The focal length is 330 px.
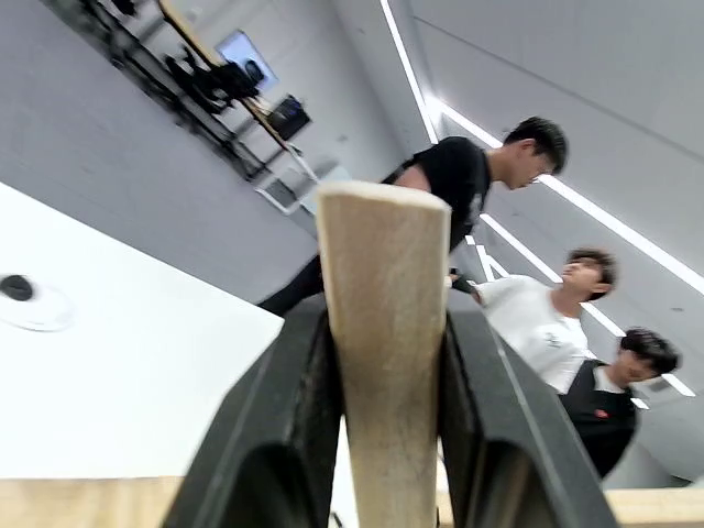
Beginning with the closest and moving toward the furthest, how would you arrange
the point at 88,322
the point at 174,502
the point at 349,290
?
the point at 174,502 < the point at 349,290 < the point at 88,322

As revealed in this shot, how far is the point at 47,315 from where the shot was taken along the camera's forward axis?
29.6 cm

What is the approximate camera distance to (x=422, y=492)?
0.286 feet

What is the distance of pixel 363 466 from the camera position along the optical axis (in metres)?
0.084

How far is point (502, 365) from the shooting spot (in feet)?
0.200

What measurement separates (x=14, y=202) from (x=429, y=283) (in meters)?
0.470

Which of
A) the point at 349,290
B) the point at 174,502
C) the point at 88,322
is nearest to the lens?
the point at 174,502

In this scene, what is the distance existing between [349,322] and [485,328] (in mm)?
29

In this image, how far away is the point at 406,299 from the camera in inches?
2.63

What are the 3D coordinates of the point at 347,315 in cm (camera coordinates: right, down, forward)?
(-0.5, 0.7, 6.9)

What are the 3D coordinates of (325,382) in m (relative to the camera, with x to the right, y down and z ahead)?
(-0.009, 0.022, 0.071)

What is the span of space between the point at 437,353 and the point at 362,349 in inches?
0.64

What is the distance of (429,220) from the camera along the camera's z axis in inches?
2.43

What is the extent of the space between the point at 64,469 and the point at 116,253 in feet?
0.916

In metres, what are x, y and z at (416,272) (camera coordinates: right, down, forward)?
(0.009, -0.002, 0.065)

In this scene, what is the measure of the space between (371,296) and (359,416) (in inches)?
1.22

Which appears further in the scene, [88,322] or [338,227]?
[88,322]

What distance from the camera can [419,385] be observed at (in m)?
0.074

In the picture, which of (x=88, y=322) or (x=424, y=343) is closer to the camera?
(x=424, y=343)

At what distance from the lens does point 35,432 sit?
0.753 feet

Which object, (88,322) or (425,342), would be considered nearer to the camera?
(425,342)

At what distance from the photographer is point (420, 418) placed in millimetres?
77

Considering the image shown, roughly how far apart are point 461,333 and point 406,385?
1.7 cm
